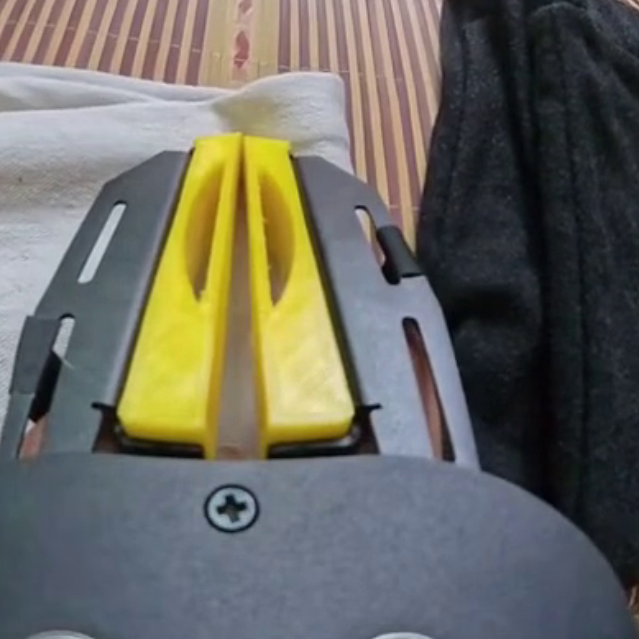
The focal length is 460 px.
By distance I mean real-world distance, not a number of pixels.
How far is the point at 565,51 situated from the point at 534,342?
13.6 centimetres

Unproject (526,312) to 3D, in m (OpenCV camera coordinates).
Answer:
(0.080, 0.001, 0.174)

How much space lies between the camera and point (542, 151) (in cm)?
18.6

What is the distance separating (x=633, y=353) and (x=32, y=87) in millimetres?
259

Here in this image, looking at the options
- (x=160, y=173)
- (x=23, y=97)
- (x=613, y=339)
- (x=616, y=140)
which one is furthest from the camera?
(x=616, y=140)

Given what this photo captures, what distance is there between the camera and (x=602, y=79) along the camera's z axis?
0.624 ft

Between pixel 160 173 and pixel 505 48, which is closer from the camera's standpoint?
pixel 160 173

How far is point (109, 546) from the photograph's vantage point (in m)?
0.049

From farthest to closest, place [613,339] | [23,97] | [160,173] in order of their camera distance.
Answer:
[613,339], [23,97], [160,173]

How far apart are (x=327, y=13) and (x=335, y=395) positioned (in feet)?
0.714

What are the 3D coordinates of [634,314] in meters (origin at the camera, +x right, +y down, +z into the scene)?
(0.135, 0.008, 0.180)

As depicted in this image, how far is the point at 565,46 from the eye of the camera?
0.593 feet

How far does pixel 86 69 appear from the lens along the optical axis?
16.2 centimetres

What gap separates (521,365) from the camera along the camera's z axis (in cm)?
17.4

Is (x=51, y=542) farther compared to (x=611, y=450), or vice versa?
(x=611, y=450)

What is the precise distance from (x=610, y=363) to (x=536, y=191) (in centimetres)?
8.1

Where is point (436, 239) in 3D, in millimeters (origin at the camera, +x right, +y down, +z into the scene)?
(47, -30, 184)

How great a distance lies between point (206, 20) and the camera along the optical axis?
0.185 meters

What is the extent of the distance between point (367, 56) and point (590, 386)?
183mm

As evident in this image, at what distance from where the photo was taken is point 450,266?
17.4 cm

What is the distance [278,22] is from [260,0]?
1.8cm

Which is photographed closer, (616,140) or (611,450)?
(611,450)

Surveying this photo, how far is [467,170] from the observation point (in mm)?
186
